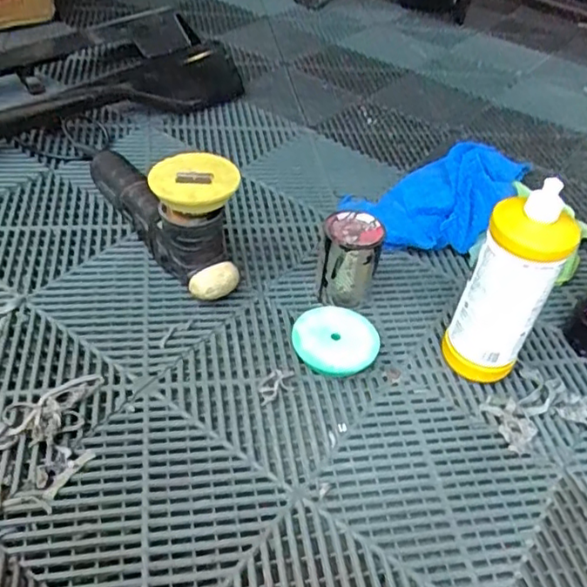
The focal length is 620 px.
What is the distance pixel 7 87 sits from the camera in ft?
3.73

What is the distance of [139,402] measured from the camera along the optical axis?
642mm

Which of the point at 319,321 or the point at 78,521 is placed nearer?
the point at 78,521

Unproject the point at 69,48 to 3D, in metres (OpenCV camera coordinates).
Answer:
(-0.427, -0.467, 1.189)

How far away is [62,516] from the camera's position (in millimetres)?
548

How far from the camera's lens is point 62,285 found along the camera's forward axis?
0.76m

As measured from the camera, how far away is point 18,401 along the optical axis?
2.043ft

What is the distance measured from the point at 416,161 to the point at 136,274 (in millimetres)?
545

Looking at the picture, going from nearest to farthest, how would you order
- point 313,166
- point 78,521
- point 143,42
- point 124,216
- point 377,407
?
point 78,521 < point 377,407 < point 124,216 < point 313,166 < point 143,42

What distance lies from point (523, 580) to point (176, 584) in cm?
30.2

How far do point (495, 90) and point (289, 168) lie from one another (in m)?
0.63

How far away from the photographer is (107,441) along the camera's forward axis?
0.60m

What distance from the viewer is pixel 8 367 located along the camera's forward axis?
0.67m

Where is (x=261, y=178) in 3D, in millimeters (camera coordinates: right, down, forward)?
(-50, -180, 979)

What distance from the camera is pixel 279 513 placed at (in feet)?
1.88

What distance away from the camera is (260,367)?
706 mm

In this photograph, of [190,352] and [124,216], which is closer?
[190,352]

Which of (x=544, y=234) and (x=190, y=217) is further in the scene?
(x=190, y=217)

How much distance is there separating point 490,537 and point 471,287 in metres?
0.25

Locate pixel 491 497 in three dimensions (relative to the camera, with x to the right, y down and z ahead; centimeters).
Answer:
(19.3, 19.9, 60.8)

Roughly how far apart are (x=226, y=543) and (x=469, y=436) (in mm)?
278

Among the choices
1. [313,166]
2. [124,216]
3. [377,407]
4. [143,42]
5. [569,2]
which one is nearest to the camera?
[377,407]

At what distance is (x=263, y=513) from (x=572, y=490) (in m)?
0.31
